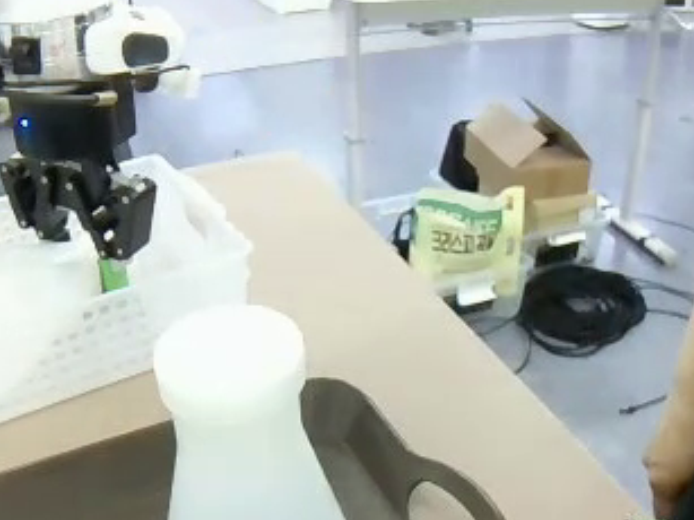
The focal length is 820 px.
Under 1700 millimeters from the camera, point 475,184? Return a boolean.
false
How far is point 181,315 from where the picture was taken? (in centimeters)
54.6
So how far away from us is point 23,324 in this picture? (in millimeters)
495
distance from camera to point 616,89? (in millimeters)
3987
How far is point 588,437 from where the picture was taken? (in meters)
1.746
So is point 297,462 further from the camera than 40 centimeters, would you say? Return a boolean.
false
